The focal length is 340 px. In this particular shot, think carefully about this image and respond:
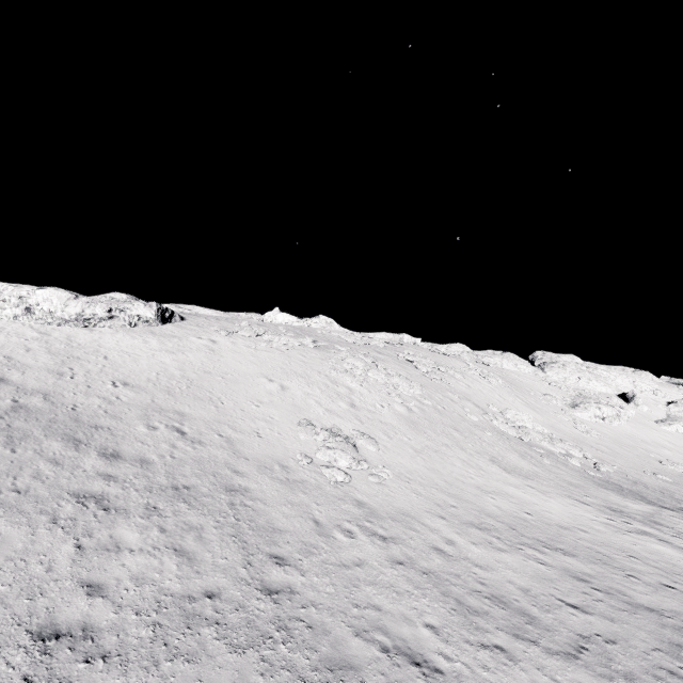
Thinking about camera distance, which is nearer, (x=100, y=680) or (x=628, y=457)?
(x=100, y=680)

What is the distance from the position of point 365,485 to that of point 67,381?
14.4m

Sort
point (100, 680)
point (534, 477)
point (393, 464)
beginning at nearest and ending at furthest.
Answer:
point (100, 680) → point (393, 464) → point (534, 477)

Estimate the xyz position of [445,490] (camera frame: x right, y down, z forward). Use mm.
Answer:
(4932, 7057, 16188)

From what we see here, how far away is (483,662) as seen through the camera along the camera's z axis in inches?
299

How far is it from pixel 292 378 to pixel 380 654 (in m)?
17.9

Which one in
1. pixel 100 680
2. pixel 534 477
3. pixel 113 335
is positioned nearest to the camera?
pixel 100 680

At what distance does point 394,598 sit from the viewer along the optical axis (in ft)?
29.2

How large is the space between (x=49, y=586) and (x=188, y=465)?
5.59 meters

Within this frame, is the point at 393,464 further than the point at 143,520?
Yes

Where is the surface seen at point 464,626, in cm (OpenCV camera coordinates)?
(306, 709, 848)

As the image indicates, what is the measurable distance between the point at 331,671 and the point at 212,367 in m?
18.5

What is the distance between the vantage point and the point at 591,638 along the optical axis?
9.10m

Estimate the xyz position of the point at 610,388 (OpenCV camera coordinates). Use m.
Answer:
(46.11, 8.13, 58.44)

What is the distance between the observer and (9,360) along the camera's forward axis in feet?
53.7

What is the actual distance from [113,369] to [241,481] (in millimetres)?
11466

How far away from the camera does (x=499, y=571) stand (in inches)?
442

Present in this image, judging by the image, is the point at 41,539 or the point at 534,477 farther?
the point at 534,477

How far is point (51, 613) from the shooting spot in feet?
20.4

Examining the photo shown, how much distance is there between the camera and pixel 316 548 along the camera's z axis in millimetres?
10023

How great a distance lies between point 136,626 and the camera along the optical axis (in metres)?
6.43

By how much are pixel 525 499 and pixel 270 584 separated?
14520 millimetres

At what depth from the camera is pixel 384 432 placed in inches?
795
